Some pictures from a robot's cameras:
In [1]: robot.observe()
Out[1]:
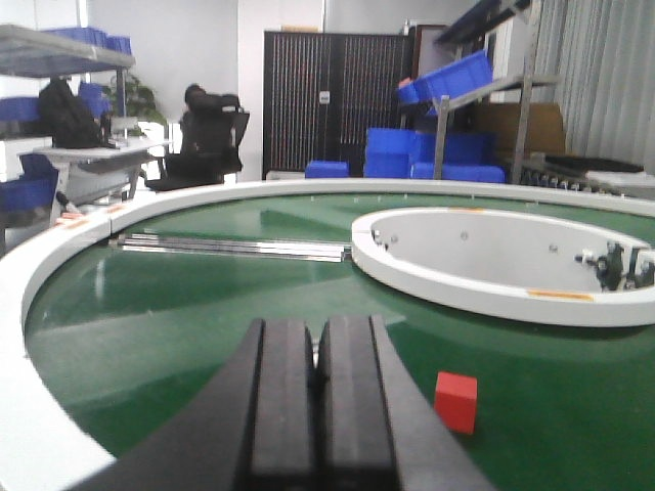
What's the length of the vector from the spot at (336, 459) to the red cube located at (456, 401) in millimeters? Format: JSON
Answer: {"result_mm": 395}
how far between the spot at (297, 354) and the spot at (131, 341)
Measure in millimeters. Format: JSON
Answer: {"result_mm": 534}
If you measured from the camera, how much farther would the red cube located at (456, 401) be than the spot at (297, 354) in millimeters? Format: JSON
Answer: {"result_mm": 333}
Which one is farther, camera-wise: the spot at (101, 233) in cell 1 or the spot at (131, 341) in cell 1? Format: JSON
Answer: {"result": "spot at (101, 233) in cell 1"}
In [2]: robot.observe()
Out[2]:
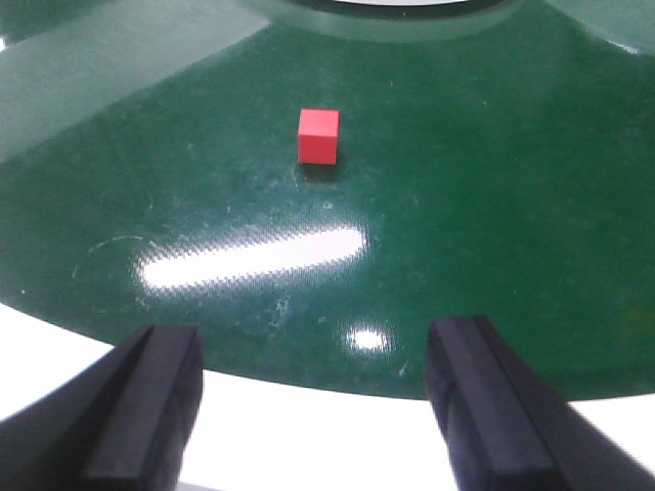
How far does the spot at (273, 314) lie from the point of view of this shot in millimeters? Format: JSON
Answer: {"result_mm": 366}
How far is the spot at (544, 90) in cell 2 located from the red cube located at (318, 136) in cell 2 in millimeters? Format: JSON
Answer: {"result_mm": 264}
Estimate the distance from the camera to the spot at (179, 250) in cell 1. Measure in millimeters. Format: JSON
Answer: {"result_mm": 942}
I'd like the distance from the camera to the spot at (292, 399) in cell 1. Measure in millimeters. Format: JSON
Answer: {"result_mm": 90}
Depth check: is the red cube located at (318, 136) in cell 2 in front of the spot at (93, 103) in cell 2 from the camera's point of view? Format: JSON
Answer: {"result": true}
